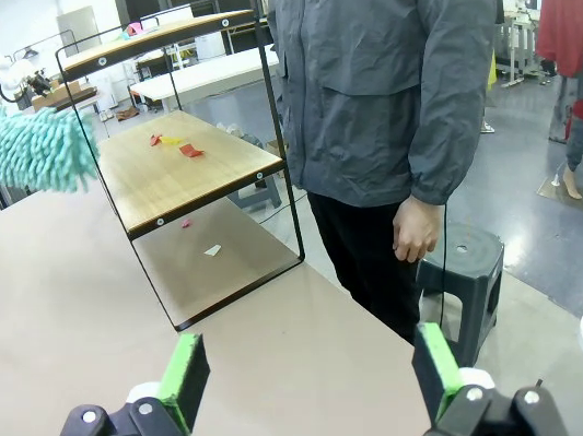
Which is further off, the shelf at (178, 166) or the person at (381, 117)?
the person
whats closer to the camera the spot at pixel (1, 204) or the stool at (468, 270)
The stool at (468, 270).
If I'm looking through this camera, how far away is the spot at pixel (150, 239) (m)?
Approximately 0.680 m.
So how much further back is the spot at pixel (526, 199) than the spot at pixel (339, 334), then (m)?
The spot at pixel (526, 199) is farther by 1.463 m.
